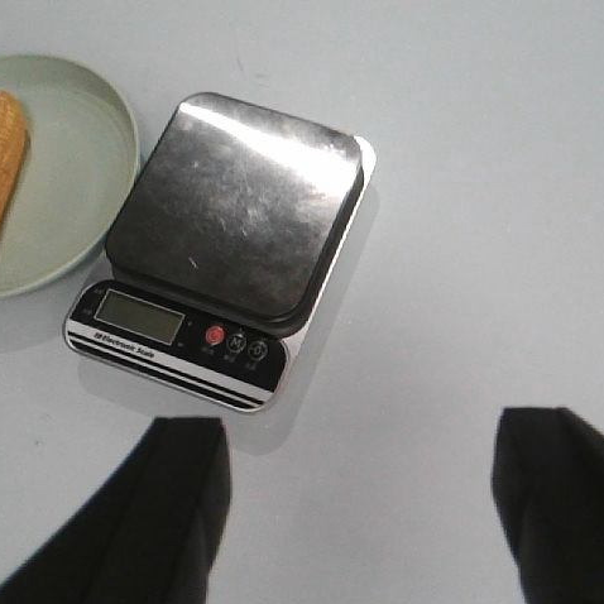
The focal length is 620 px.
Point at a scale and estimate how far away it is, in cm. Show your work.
Position in the image: (228, 233)
Edges: (163, 382), (274, 111)
Span in the image = sqrt((274 - 163)**2 + (382 - 111)**2) = 293 px
Real span ~ 19.4 cm
Distance = focal length * real span / span in the image = 620 * 19.4 / 293 = 41.1 cm
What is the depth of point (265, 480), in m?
0.374
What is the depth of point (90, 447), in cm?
38.6
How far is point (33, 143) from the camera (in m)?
0.462
